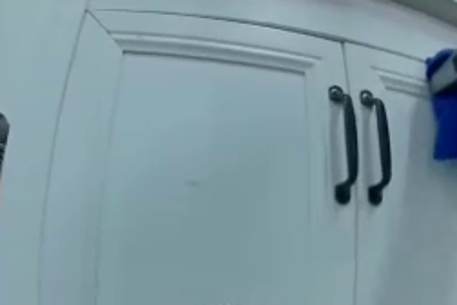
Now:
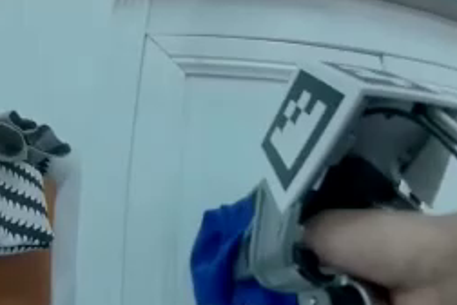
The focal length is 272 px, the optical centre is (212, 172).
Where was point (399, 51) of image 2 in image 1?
[361, 38]
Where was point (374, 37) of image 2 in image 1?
[337, 22]
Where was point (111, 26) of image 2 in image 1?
[52, 0]
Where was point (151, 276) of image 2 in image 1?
[70, 273]
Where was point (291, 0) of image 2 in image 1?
out of view
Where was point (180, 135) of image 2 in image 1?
[111, 116]
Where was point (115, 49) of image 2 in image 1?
[52, 24]
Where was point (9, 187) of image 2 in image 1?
out of view
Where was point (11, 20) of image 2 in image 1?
out of view
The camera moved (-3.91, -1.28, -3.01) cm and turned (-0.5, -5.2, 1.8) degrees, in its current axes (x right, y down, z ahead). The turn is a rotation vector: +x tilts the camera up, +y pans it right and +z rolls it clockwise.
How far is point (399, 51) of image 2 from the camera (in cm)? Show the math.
In image 1: (361, 38)
Lens distortion: too large to triangulate
Depth: about 29.3 cm
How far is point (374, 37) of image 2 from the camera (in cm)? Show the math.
In image 1: (337, 22)
Lens distortion: too large to triangulate
Depth: about 29.5 cm
